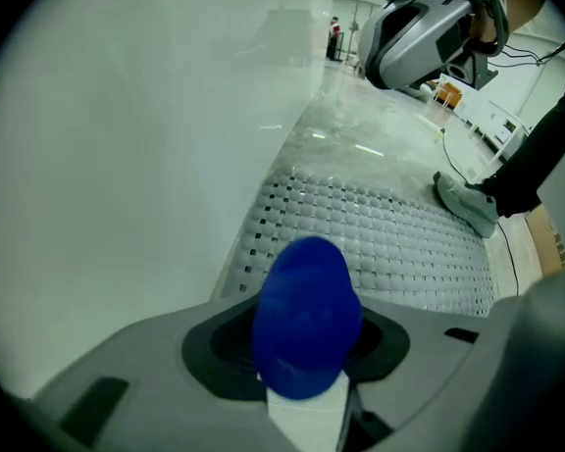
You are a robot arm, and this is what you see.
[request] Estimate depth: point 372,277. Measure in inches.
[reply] About 8.6 in.
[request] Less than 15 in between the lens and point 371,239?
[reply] Yep
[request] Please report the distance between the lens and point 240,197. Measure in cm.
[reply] The depth is 22.9 cm.
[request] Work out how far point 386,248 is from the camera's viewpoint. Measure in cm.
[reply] 24.0 cm.
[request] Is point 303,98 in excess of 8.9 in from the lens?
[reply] Yep
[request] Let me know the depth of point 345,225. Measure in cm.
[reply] About 26.4 cm.
